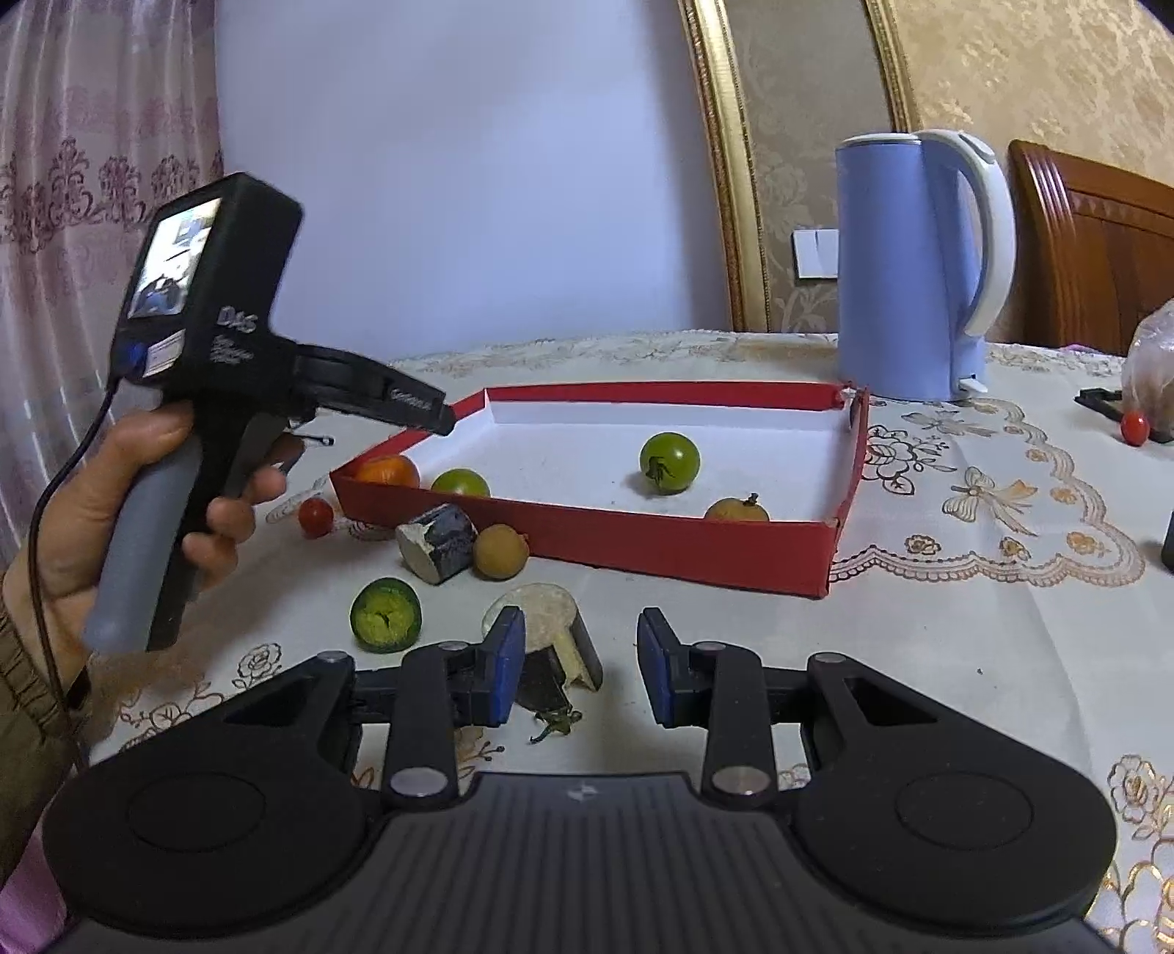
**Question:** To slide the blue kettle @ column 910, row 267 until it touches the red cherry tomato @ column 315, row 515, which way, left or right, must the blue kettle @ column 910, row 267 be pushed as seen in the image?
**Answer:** left

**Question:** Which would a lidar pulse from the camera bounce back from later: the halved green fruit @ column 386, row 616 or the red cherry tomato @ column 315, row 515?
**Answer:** the red cherry tomato

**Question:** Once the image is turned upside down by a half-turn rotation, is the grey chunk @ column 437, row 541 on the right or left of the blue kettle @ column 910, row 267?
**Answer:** right

